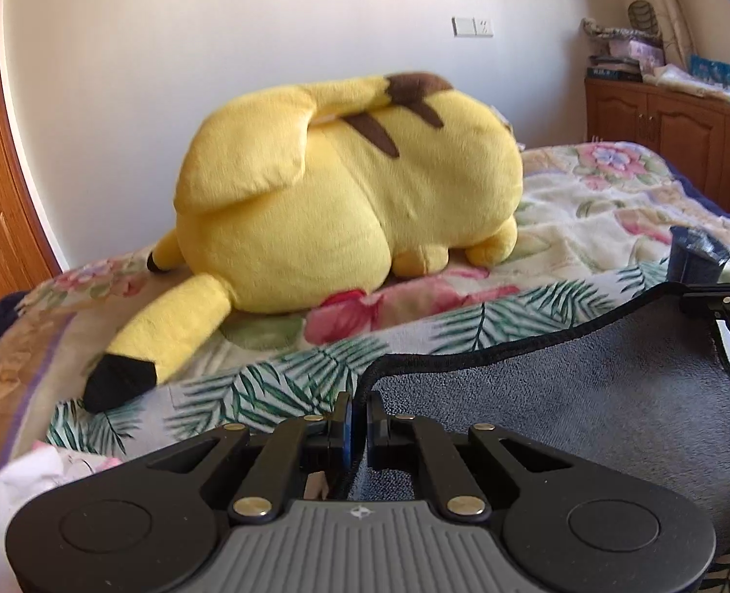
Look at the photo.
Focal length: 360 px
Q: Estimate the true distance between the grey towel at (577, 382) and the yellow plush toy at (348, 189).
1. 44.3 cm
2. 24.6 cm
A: 2.
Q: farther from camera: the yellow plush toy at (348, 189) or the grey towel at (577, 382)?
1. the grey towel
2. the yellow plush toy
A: 2.
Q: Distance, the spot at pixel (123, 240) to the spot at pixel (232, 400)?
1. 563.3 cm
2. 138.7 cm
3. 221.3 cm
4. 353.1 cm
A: 2.
